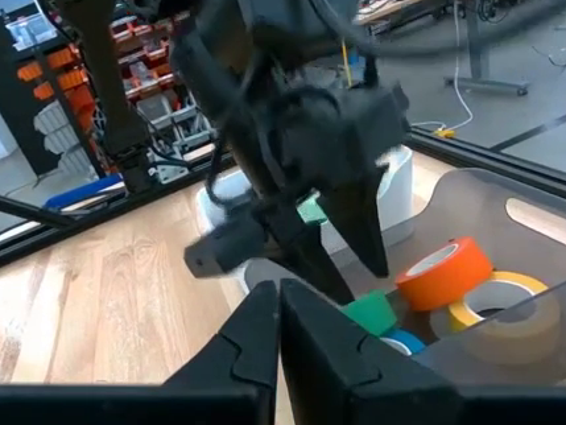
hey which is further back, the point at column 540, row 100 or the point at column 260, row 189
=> point at column 540, row 100
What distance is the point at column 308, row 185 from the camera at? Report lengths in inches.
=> 10.2
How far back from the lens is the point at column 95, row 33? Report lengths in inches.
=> 19.1
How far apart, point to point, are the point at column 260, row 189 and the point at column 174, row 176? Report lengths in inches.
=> 19.3
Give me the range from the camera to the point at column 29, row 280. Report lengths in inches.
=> 23.2
